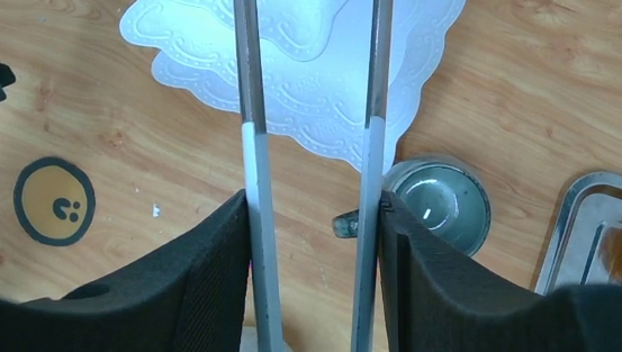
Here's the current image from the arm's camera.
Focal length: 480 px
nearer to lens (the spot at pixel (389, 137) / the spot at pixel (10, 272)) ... the spot at pixel (389, 137)
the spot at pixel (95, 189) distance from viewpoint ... 0.497 m
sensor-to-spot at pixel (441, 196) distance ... 0.445 m
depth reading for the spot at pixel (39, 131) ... 0.504 m
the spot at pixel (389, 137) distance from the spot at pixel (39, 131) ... 0.354 m
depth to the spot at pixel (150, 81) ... 0.488 m
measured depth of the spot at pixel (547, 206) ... 0.439 m
